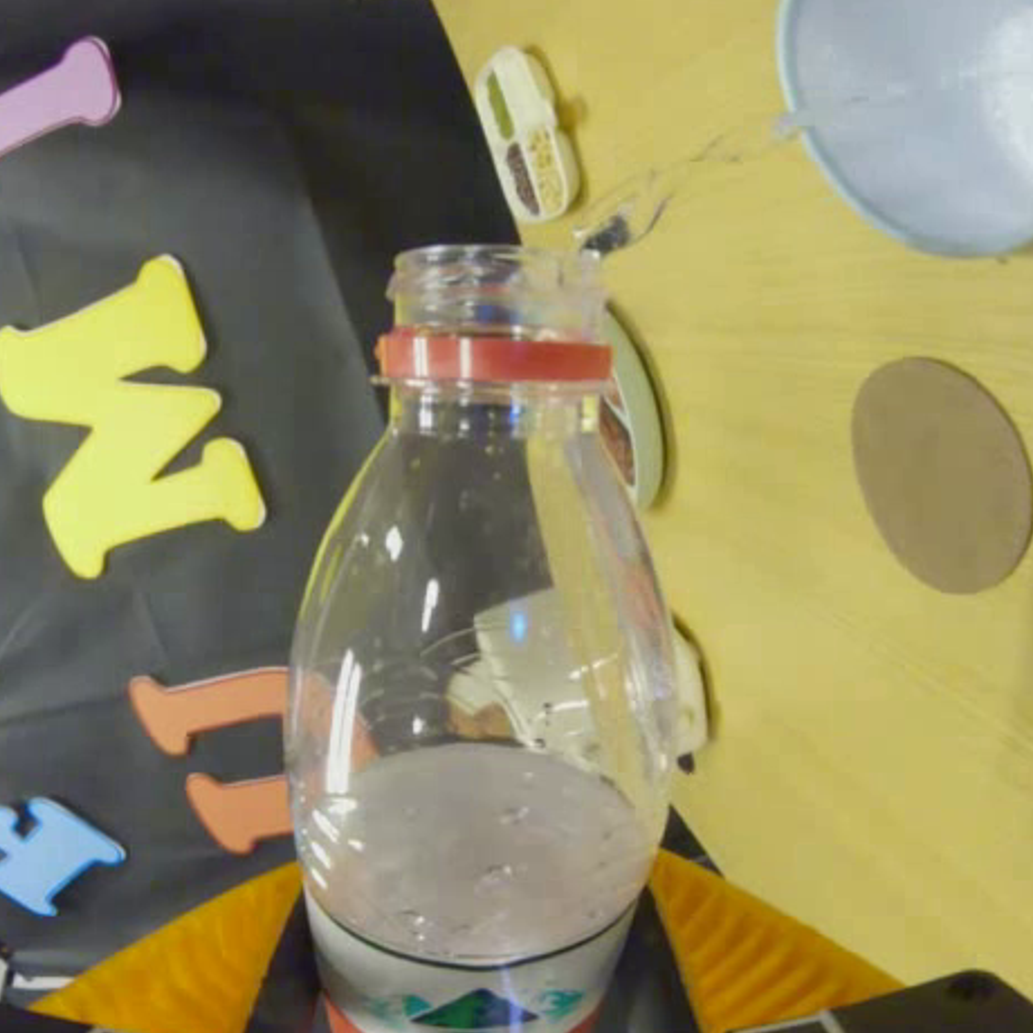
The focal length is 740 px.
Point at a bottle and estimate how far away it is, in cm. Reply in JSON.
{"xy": [483, 659], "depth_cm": 8.7}
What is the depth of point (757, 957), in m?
0.090
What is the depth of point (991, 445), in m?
0.219
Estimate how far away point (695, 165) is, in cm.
33.2
